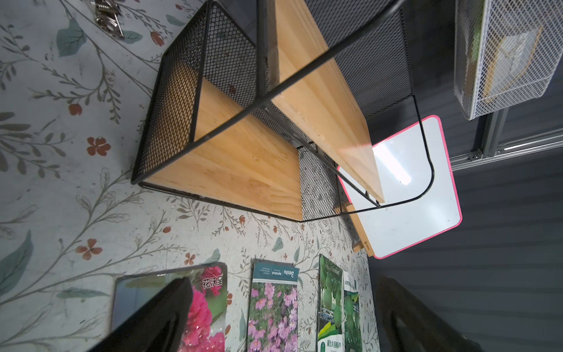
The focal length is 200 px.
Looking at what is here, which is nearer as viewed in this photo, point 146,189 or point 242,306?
point 146,189

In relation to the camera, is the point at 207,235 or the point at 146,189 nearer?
the point at 146,189

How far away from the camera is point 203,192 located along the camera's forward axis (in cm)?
22.7

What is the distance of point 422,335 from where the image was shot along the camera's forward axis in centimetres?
6.7

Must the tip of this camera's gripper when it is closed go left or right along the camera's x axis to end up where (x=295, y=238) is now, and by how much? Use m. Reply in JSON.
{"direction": "right", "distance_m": 0.027}

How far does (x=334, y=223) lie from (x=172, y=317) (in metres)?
0.520

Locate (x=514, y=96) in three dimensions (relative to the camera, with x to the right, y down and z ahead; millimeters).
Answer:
(453, -144, 382)

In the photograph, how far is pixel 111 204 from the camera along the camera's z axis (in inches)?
6.68

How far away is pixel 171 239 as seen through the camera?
7.96 inches

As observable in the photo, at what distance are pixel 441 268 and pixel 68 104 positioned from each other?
945 millimetres

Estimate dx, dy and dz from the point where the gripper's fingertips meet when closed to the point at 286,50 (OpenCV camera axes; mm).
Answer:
(3, -125, 30)

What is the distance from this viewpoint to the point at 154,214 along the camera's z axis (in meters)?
0.194

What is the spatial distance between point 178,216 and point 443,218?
2.305 feet

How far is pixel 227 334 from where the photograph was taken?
9.00 inches

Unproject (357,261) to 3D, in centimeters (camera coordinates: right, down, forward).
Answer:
(24.7, 25.9, 63.9)

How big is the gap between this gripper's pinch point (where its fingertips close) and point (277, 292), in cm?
23.2

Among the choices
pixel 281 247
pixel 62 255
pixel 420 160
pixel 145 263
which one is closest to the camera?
pixel 62 255

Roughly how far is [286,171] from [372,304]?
0.571 meters

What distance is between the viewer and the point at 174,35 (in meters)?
0.264

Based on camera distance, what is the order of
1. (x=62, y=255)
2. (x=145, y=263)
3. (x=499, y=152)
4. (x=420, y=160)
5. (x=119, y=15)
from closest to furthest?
1. (x=62, y=255)
2. (x=145, y=263)
3. (x=119, y=15)
4. (x=420, y=160)
5. (x=499, y=152)

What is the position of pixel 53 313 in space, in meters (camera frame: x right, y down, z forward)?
(-0.151, 0.086, 0.131)

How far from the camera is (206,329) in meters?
0.206

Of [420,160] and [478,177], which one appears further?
[478,177]

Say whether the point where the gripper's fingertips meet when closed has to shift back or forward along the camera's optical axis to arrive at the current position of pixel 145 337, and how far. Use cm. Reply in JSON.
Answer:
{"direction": "back", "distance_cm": 2.8}

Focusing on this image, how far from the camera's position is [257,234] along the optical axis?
0.993 feet

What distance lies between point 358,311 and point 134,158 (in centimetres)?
62.1

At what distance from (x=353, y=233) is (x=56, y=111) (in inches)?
28.09
